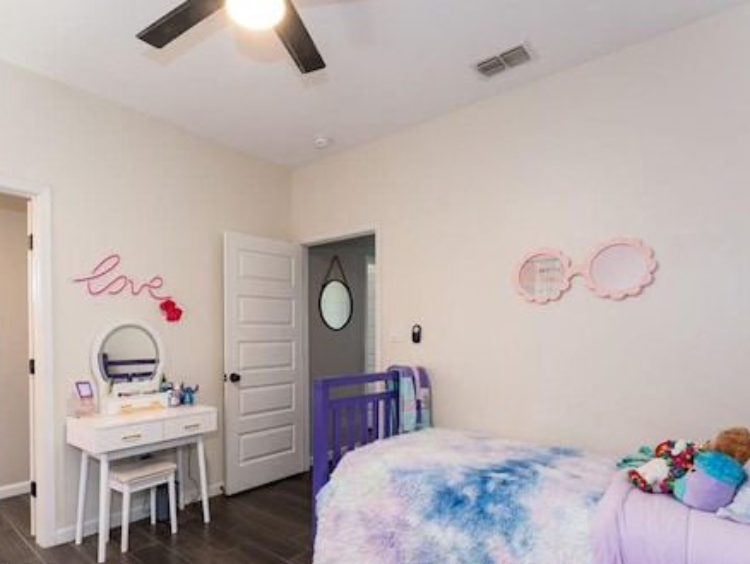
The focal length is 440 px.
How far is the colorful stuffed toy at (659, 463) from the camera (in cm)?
173.3
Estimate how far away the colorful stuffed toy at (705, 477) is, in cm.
152.1
